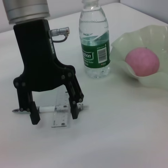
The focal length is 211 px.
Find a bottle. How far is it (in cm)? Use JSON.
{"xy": [95, 41], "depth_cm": 41.5}
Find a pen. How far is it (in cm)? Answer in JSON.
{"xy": [47, 108], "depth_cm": 40.2}
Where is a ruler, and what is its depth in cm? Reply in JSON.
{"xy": [62, 113], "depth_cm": 39.5}
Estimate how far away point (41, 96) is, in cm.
44.5
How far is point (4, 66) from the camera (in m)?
0.577
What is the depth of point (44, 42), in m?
0.274
